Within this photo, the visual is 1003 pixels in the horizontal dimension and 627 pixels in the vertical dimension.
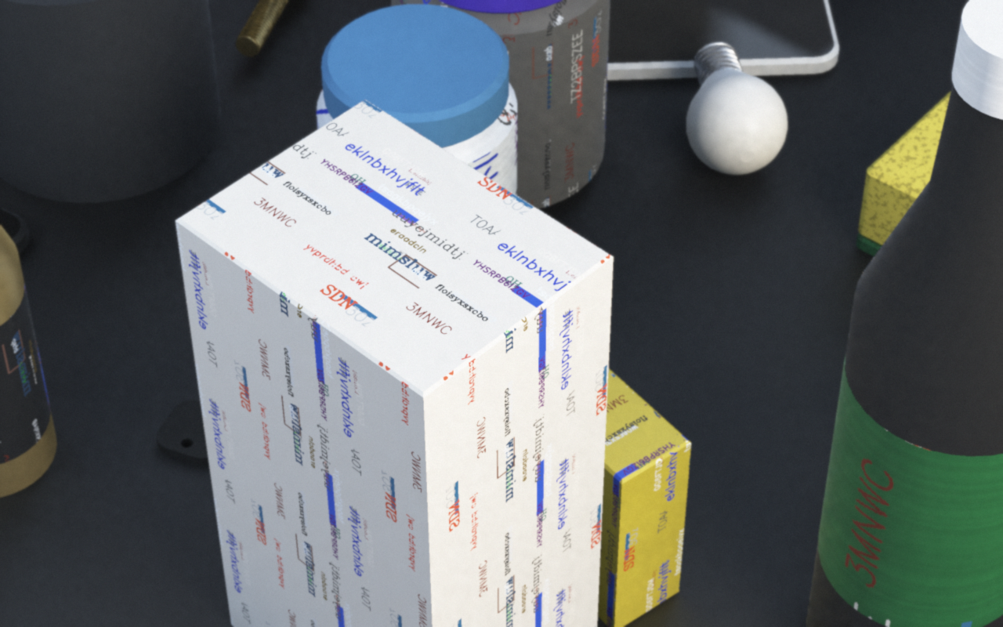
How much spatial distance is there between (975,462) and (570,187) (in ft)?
0.867

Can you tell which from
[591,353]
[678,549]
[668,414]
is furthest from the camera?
[668,414]

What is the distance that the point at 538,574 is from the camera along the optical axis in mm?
625

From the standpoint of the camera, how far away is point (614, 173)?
0.841 metres

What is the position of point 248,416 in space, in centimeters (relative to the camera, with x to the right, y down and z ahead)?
(-6.7, 2.7, 60.7)

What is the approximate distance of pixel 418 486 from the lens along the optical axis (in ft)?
1.833

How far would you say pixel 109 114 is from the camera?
804mm

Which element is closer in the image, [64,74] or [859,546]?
[859,546]

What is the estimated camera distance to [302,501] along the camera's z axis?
61.0 cm

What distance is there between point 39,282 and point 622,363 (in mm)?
206

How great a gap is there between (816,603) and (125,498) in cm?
22.2

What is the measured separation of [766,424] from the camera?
75.2 cm

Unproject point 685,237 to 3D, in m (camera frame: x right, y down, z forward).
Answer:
(0.066, -0.027, 0.816)

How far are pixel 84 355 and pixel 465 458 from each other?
9.91 inches

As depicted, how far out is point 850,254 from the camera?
81.0 cm

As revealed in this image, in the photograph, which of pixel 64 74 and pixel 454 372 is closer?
pixel 454 372

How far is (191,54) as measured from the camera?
32.10 inches
